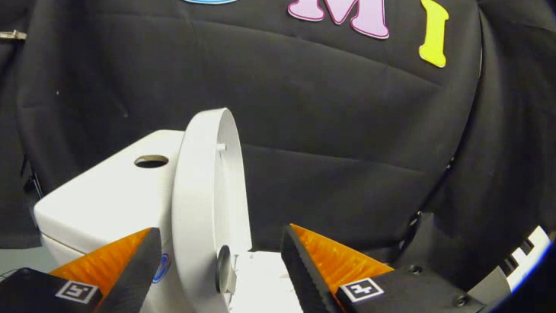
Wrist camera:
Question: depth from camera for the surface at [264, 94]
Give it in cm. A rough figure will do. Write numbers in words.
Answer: seventy-four centimetres

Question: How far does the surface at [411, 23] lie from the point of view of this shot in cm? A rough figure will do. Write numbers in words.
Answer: sixty-nine centimetres

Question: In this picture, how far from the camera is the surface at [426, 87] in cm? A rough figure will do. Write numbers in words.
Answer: eighty-one centimetres

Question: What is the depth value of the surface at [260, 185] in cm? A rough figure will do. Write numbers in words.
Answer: eighty-eight centimetres

